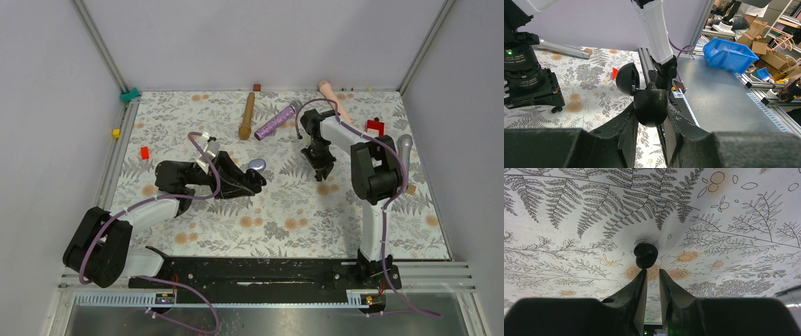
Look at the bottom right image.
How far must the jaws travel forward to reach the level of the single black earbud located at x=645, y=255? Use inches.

That'd be 0.3 inches.

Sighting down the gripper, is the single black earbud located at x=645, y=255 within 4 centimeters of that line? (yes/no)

Yes

